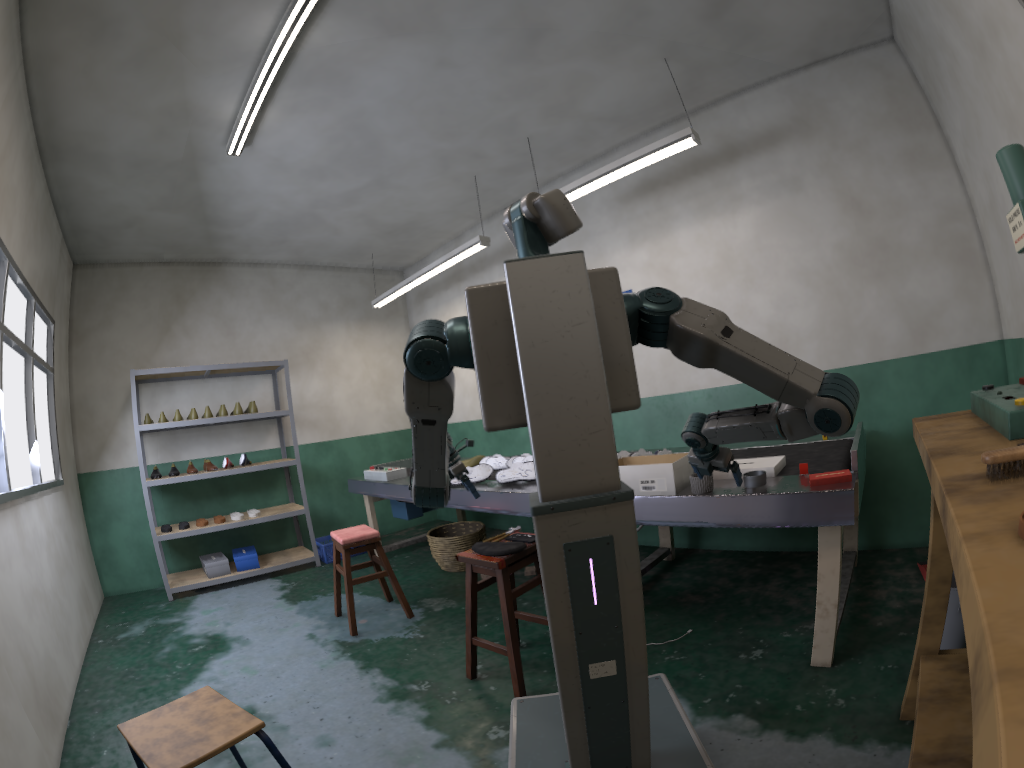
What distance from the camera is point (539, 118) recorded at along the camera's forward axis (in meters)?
2.34

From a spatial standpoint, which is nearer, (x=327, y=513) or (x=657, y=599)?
(x=657, y=599)

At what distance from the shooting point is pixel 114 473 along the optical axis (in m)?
2.54

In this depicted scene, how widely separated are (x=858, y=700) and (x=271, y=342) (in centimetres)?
448.0

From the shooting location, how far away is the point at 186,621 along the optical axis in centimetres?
206.6

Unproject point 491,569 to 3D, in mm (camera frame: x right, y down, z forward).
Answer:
(-74, 667, 1539)

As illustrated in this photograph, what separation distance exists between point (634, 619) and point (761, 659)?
44.69 inches

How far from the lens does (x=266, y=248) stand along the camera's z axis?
338.6 centimetres

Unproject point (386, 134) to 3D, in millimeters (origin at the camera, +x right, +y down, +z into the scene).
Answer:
(-718, -1427, 2258)

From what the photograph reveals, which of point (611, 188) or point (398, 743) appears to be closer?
point (398, 743)

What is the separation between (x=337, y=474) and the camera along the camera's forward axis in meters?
3.94

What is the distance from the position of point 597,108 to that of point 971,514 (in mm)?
2649

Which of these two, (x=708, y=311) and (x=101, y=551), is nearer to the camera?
(x=708, y=311)

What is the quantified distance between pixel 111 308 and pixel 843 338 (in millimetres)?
5046

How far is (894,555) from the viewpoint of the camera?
5.302ft

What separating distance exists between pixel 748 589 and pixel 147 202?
13.675 feet

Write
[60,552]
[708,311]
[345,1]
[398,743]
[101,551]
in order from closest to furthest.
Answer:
[708,311]
[398,743]
[345,1]
[60,552]
[101,551]

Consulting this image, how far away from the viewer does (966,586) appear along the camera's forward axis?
0.21 meters

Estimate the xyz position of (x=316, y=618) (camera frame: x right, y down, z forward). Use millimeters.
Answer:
(-1142, 1369, 2237)

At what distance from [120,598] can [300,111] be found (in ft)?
11.92

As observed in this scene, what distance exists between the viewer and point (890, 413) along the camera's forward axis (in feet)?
5.65

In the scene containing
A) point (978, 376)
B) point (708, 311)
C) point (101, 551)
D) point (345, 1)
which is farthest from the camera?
point (101, 551)

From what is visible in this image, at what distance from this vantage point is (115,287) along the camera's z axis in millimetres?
2680
